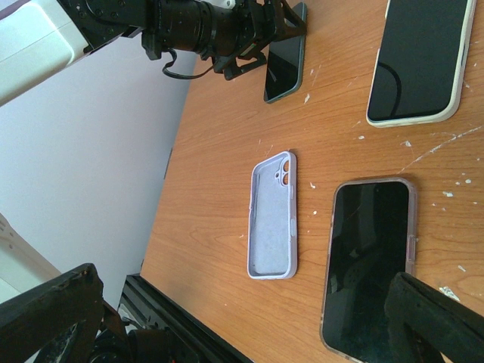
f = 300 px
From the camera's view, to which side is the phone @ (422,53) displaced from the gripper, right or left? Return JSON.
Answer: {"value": "right"}
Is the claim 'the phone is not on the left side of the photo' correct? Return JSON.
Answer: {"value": "yes"}
